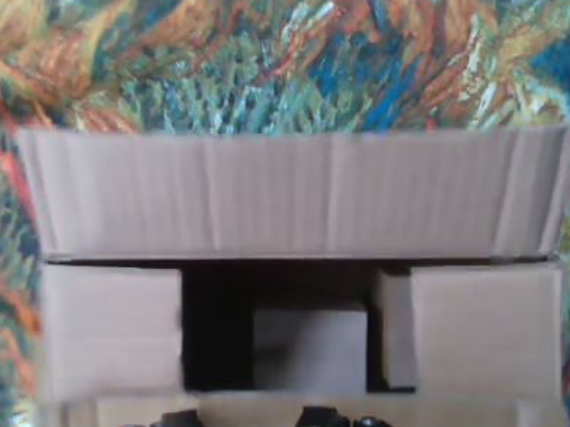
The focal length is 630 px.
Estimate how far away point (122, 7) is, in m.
0.378
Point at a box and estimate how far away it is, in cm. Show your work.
Position in the image: (400, 224)
Edges: (44, 319), (559, 315)
Size in the image = √((559 − 44)² + (319 − 315)²) = 515 px
Real size ≈ 20.5 cm
Distance from the camera = focal length × real size / size in the image = 630 × 20.5 / 515 = 25.1 cm
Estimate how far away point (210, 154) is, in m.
0.228
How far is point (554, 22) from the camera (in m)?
0.371
